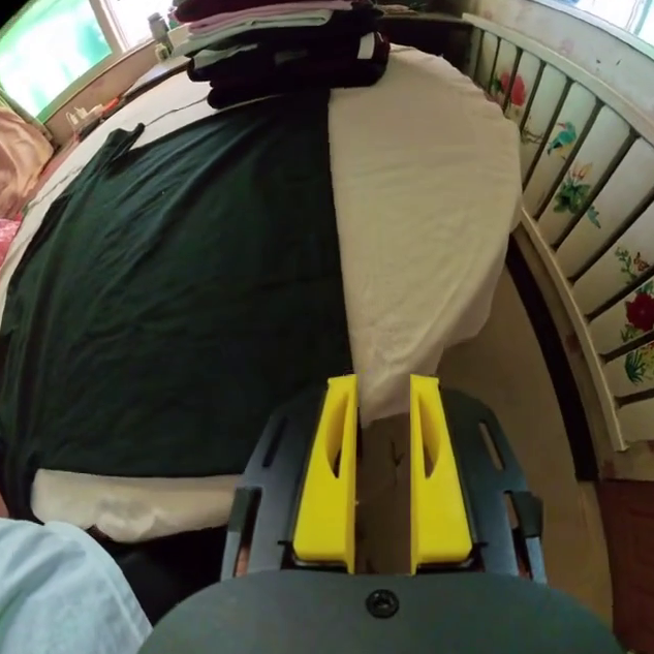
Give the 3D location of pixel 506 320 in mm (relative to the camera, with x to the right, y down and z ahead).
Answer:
(646, -46, 924)

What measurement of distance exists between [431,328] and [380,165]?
0.203 meters

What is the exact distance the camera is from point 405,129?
0.329m

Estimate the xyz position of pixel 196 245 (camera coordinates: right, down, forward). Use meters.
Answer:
(-0.135, -0.087, 0.288)

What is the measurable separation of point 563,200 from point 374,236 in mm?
702

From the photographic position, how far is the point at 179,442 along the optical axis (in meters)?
0.212

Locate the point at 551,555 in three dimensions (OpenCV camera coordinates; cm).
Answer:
(72.0, 72.6, 54.6)

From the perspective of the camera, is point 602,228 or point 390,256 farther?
point 602,228

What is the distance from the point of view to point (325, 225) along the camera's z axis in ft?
0.873

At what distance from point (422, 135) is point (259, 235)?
238mm

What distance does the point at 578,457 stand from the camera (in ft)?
2.070

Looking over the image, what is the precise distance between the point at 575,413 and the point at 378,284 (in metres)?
0.899

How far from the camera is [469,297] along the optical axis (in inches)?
8.45

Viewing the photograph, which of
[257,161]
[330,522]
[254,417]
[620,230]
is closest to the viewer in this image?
[330,522]

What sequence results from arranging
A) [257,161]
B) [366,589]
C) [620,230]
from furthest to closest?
[620,230], [257,161], [366,589]

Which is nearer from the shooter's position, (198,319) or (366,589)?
(366,589)

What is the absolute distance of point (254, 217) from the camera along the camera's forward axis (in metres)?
0.287

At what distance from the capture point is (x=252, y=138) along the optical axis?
361 millimetres

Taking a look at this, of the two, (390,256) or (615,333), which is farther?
(615,333)

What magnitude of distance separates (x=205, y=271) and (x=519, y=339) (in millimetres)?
1006

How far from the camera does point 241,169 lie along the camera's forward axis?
0.330m

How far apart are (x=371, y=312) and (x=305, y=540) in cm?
18.2

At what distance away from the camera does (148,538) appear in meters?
0.187
